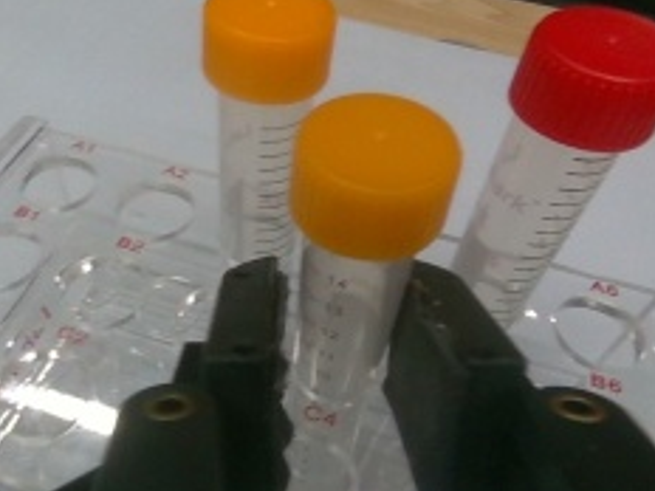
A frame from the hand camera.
Which way, rightward or leftward in the camera's view, must the orange-capped tube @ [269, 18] be slid to knock into the orange cap @ [379, 145]?
1: leftward
2: rightward
Answer:
2
If a tracker's offset is estimated x minus true x (rightward positive), and it put the estimate on the orange cap @ [379, 145] when the truth was the orange-capped tube, is the offset negative or positive?
1: positive
2: negative
Answer:
1
